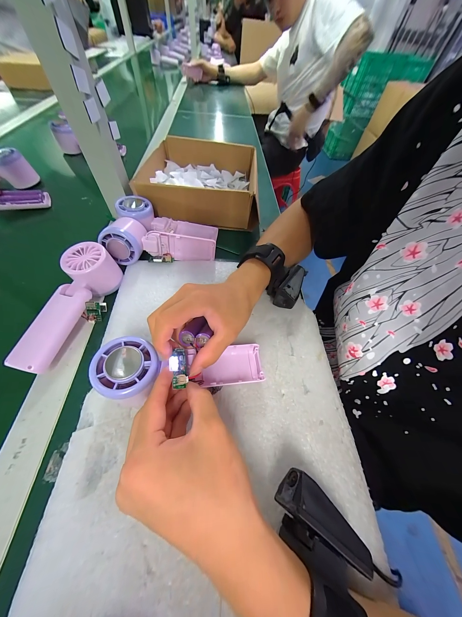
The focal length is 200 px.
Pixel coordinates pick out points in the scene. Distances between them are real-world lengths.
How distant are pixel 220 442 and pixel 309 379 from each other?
143mm

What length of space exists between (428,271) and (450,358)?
2.88 inches

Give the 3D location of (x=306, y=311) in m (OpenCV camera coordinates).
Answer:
(0.110, 0.005, 0.288)

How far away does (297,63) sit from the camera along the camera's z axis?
91.1cm

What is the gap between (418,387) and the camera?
0.193 m

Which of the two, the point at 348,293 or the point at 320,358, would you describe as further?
the point at 320,358

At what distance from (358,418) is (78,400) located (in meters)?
0.310

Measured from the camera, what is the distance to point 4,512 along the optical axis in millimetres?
169

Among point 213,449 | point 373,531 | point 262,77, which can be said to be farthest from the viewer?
point 262,77

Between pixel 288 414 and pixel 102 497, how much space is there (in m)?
0.184

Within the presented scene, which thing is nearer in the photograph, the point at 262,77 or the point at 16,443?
the point at 16,443

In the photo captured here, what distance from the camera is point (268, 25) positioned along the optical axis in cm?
133.9

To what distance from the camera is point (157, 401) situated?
14.8 cm

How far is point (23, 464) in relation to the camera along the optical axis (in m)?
0.186

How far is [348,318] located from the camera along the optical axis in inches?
8.81

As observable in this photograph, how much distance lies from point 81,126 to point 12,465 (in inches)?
16.00

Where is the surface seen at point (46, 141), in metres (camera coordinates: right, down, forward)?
(-0.531, -0.477, 0.569)

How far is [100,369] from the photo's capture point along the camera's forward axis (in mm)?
176

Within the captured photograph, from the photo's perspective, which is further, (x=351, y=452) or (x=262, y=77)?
(x=262, y=77)

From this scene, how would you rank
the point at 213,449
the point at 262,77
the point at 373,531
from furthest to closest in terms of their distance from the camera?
the point at 262,77, the point at 373,531, the point at 213,449

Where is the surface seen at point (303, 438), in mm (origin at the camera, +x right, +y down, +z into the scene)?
(75, 133, 204)

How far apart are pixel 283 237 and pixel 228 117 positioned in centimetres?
76.4

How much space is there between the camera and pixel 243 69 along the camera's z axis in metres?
1.048
